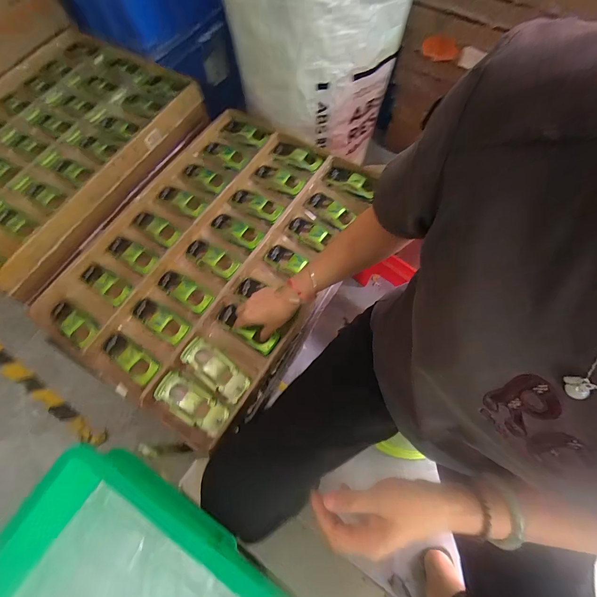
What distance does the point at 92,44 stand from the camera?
898 mm

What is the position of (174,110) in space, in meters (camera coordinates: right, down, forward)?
(-0.298, -0.451, 0.798)

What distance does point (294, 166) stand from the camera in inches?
29.97

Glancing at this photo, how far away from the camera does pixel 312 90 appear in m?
0.707

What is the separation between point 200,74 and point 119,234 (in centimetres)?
67.1

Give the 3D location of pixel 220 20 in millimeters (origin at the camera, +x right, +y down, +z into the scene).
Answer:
(-203, -722, 866)

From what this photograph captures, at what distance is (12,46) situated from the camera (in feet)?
2.902

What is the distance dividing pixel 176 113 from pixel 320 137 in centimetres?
35.3

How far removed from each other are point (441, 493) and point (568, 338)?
194mm

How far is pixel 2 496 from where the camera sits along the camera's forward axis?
2.760ft

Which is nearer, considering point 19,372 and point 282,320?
point 282,320

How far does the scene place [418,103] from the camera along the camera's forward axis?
0.985m

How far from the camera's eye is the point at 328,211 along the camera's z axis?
70.3 cm

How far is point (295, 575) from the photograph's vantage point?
2.127 feet

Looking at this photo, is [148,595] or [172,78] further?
[172,78]

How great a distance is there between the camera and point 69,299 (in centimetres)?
65.5

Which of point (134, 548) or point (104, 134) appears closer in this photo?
point (134, 548)

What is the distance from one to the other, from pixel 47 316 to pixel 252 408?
0.437m

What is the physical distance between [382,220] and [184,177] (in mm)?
569

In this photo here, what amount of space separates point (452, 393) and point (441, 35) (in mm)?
888

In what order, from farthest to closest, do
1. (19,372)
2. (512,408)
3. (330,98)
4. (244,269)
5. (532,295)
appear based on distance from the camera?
(19,372)
(330,98)
(244,269)
(512,408)
(532,295)

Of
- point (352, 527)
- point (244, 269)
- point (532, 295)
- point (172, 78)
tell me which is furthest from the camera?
point (172, 78)

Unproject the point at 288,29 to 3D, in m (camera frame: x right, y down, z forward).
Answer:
(-0.019, -0.498, 0.616)
